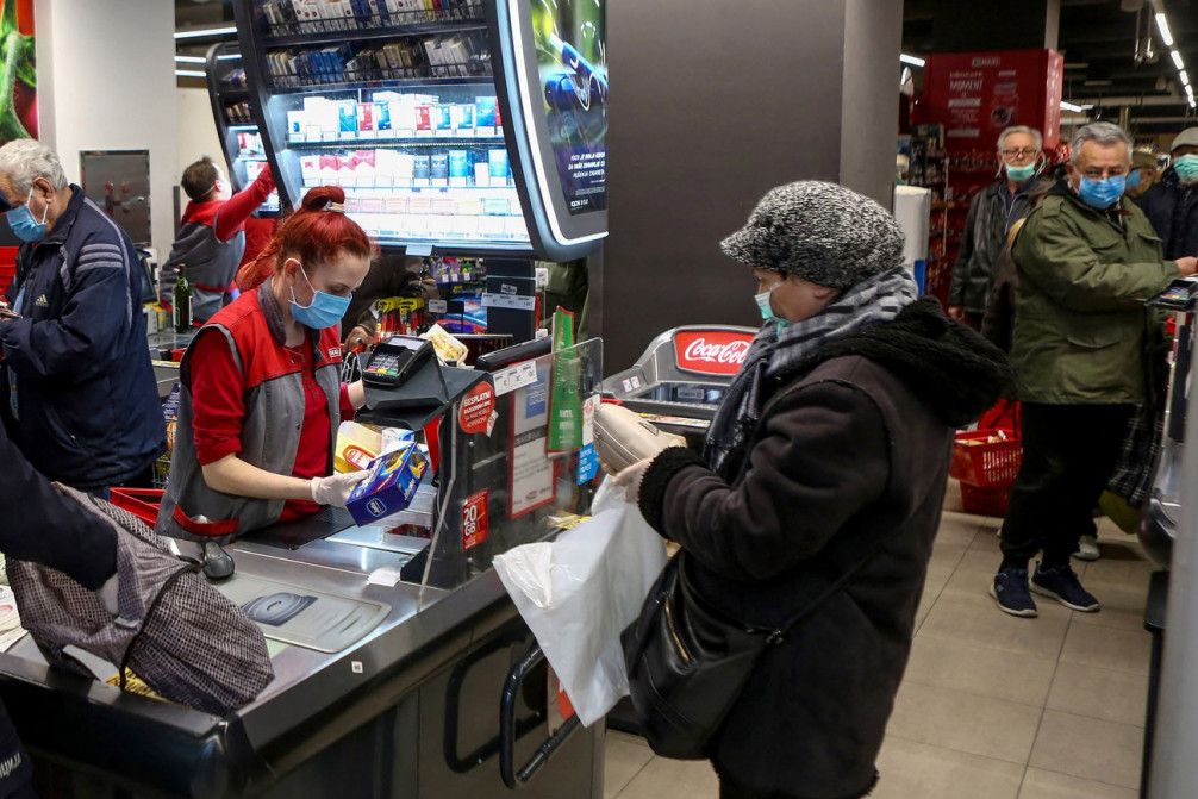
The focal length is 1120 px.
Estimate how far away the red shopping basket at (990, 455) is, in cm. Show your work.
Endpoints: (951, 459), (1021, 459)
True size ≈ 35.2 cm
Apparent size = 1021 − 951 = 70 px
Depth = focal length × true size ÷ apparent size = 1120 × 35.2 ÷ 70 = 563.2 cm
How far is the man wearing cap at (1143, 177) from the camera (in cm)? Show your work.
Endpoints: (1147, 151), (1137, 205)
True size ≈ 35.2 cm
Apparent size = √((1147 − 1137)² + (205 − 151)²) = 55 px
Depth = focal length × true size ÷ apparent size = 1120 × 35.2 ÷ 55 = 716.8 cm
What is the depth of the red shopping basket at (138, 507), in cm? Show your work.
Endpoints: (109, 500), (160, 500)
True size ≈ 12.5 cm
Apparent size = 160 − 109 = 51 px
Depth = focal length × true size ÷ apparent size = 1120 × 12.5 ÷ 51 = 274.5 cm
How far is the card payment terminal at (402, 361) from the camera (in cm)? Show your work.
Endpoints: (369, 384), (418, 336)
True size ≈ 14.4 cm
Apparent size = √((418 − 369)² + (384 − 336)²) = 69 px
Depth = focal length × true size ÷ apparent size = 1120 × 14.4 ÷ 69 = 233.7 cm
